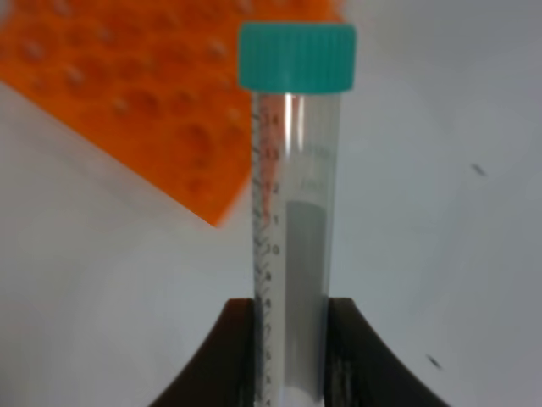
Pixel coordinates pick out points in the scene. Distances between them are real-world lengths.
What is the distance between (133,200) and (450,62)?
240 mm

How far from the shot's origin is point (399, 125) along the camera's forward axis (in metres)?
0.353

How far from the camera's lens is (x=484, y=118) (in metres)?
0.352

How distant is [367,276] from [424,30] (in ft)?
0.583

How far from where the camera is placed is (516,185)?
1.130 feet

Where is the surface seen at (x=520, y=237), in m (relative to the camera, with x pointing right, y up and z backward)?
(0.165, -0.020, -0.339)

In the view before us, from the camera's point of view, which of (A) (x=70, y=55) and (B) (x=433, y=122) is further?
(B) (x=433, y=122)

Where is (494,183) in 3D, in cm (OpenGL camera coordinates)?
(15.1, 1.5, -34.5)

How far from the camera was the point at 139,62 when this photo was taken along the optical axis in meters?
0.306

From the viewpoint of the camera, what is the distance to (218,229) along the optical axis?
0.345 metres

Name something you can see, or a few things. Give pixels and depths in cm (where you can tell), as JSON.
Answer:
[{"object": "clear tube", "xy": [295, 212]}, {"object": "table", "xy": [440, 254], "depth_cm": 33.8}, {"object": "rack", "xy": [127, 93], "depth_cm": 30.4}]

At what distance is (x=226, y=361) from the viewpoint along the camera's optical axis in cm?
8.5

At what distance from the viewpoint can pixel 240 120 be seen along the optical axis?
0.304 metres

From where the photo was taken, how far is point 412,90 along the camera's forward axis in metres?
0.357

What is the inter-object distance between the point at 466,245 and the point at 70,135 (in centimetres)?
27.9

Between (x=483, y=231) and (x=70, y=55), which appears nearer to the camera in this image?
(x=70, y=55)
